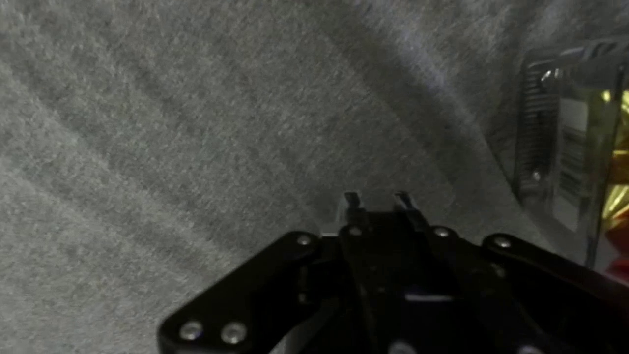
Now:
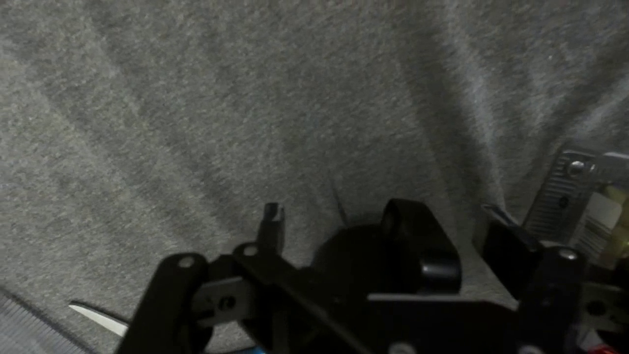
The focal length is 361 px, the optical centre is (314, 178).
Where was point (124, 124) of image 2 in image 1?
[102, 182]
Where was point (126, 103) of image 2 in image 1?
[95, 163]
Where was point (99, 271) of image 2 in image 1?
[130, 322]
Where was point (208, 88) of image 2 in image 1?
[160, 123]
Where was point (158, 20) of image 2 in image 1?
[94, 78]
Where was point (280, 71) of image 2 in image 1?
[218, 84]
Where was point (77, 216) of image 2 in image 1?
[93, 278]
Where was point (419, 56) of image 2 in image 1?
[344, 23]
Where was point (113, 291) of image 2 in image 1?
[149, 337]
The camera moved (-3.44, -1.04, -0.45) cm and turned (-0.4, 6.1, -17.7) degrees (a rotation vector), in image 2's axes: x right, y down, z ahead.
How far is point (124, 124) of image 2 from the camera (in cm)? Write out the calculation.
Same point in image 1: (102, 182)
Lens distortion: small
Without the rotation = (102, 182) rotated by (0.4, -6.1, 17.7) degrees = (57, 104)
Disparity in x = 57 - 124 = -67 px
Pixels from centre = 57 - 314 = -257 px
Depth = (focal length * move right - pixels from centre * move ahead) / disparity = (361 * (-3.44) - (-257) * (-0.45)) / (-67) = (-1241.84 - 115.65) / (-67) = -1357.49 / (-67) = 20.3 cm
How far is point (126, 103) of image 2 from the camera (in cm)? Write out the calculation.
Same point in image 1: (95, 163)
Lens distortion: small
Without the rotation = (95, 163) rotated by (0.4, -6.1, 17.7) degrees = (56, 82)
Disparity in x = 56 - 126 = -70 px
Pixels from centre = 56 - 314 = -258 px
Depth = (focal length * move right - pixels from centre * move ahead) / disparity = (361 * (-3.44) - (-258) * (-0.45)) / (-70) = (-1241.84 - 116.1) / (-70) = -1357.94 / (-70) = 19.4 cm
